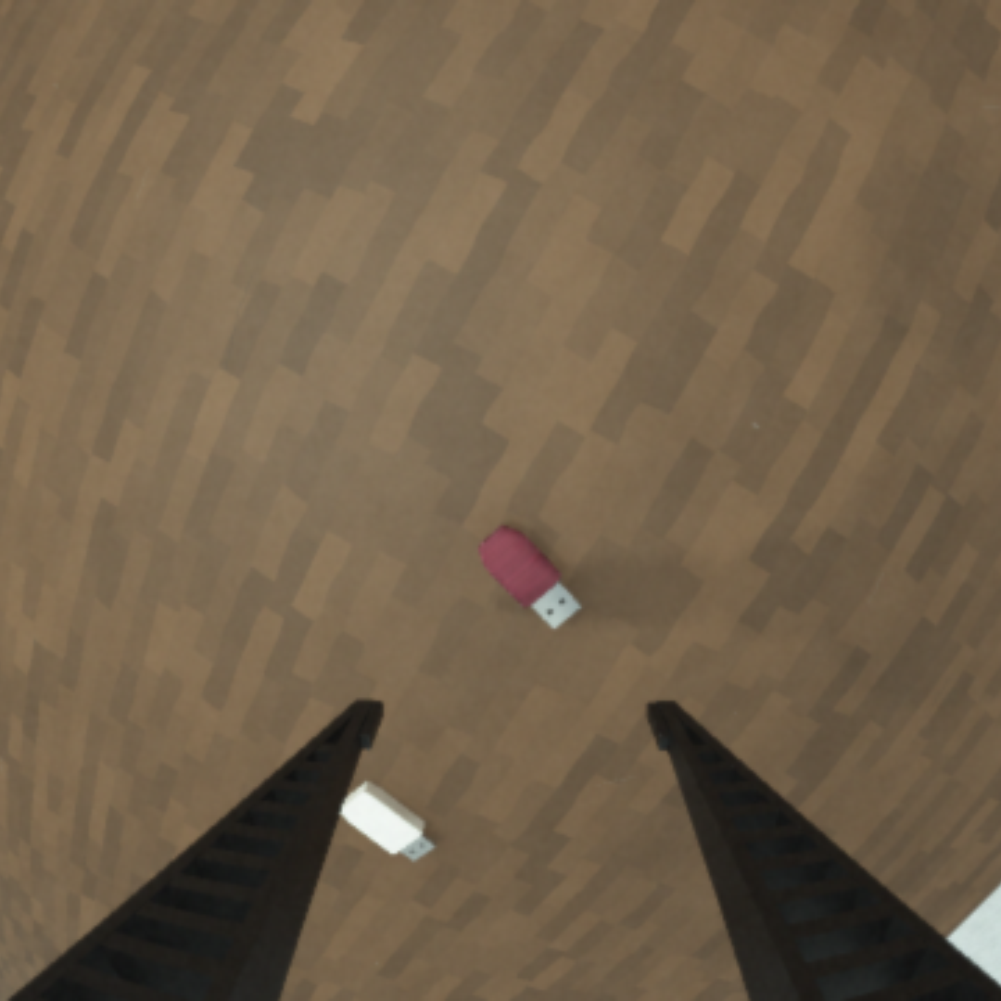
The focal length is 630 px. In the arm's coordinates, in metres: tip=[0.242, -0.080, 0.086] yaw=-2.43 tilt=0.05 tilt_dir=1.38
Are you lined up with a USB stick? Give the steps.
USB stick: pixel (526, 574)
Where the gripper would land: (522, 606)
Offset right in the image ≈ 0.002 m
Offset up in the image ≈ 0.014 m
Image right, in the arm's axes = (cos(yaw), sin(yaw)) = (cos(-2.43), sin(-2.43)) = (-0.757, -0.653)
Image up, in the arm's axes = (-sin(yaw), cos(yaw)) = (0.653, -0.757)
Move = offset right · image right + offset up · image up = 0.002 · (-0.757, -0.653) + 0.014 · (0.653, -0.757) = (0.008, -0.012) m
New position = tip + move = (0.242, -0.080) + (0.008, -0.012) = (0.250, -0.092) m
Distance to move = √(0.008² + (-0.012)²) = 0.014 m
Lined up (within 0.02 m)? 0.014 < 0.02, so yes
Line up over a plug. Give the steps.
Plug: pixel (387, 821)
Where the gripper would land: (522, 606)
Offset right in the image ≈ -0.052 m
Offset up in the image ≈ -0.092 m
Image right, in the arm's axes = (cos(yaw), sin(yaw)) = (cos(-2.43), sin(-2.43)) = (-0.757, -0.653)
Image up, in the arm's axes = (-sin(yaw), cos(yaw)) = (0.653, -0.757)
Move = offset right · image right + offset up · image up = -0.052 · (-0.757, -0.653) + (-0.092) · (0.653, -0.757) = (-0.021, 0.104) m
New position = tip + move = (0.242, -0.080) + (-0.021, 0.104) = (0.221, 0.024) m
Distance to move = √((-0.021)² + 0.104²) = 0.106 m
Lined up before moving (within 0.02 m)? 0.106 ≥ 0.02, so no
